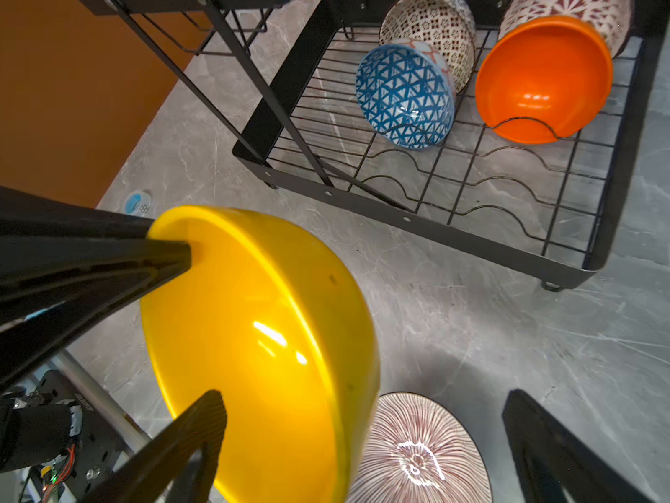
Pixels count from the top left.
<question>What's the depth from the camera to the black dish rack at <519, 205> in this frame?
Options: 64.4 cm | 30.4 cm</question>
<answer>30.4 cm</answer>
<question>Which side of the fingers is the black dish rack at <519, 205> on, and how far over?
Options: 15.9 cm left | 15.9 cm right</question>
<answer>15.9 cm right</answer>
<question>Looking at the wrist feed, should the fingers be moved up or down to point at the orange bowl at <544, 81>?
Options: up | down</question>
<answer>up</answer>
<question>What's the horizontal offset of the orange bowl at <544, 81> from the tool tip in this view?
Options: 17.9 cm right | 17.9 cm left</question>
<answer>17.9 cm right</answer>
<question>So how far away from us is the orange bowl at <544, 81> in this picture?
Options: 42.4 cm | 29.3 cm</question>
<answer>29.3 cm</answer>
